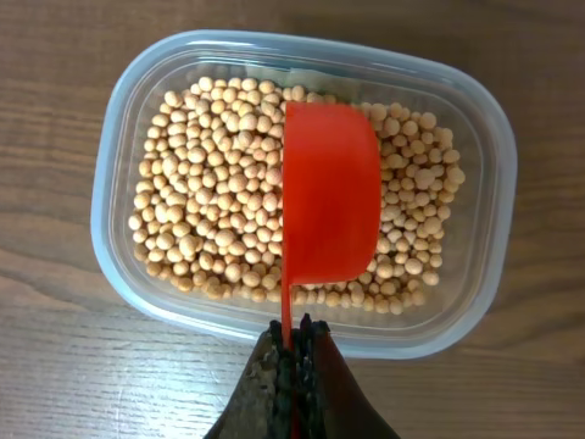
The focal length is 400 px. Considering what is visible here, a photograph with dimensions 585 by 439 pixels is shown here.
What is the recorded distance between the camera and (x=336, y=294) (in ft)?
0.593

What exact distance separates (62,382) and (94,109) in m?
0.159

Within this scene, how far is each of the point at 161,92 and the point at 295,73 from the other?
56 millimetres

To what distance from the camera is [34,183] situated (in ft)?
0.731

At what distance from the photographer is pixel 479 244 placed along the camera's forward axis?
0.158 m

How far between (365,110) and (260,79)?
47 millimetres

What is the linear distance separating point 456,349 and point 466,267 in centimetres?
8.9

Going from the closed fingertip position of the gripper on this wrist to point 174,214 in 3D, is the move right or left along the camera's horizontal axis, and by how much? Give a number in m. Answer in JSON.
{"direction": "left", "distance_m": 0.046}

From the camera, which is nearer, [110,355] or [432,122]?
[432,122]

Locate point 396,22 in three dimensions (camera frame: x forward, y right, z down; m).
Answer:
(0.223, 0.059, -0.111)

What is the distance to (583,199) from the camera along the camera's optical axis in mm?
225

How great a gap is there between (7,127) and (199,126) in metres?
0.136

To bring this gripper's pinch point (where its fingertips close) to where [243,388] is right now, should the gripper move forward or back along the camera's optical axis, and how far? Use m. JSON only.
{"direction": "back", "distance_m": 0.024}

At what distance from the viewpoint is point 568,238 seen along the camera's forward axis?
22.5 centimetres

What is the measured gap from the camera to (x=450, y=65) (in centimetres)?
22.4

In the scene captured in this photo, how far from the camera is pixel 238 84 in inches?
6.65

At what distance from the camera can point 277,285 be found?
0.167 meters

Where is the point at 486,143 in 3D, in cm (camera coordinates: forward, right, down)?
(15.6, 7.6, -3.0)

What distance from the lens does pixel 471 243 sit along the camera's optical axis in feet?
0.532

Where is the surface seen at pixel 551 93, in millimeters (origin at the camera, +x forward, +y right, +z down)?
(224, 146, -71)

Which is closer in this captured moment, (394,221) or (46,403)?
(394,221)

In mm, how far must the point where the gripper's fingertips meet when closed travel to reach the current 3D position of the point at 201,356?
147

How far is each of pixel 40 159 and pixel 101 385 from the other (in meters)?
0.136

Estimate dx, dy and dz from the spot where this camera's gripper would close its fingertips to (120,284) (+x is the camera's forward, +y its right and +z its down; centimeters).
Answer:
(5.6, -6.4, -0.9)

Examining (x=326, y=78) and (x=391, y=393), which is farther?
(x=391, y=393)

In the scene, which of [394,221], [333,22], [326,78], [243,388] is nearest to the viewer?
[243,388]

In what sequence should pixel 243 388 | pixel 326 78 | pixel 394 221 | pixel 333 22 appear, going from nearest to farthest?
1. pixel 243 388
2. pixel 326 78
3. pixel 394 221
4. pixel 333 22
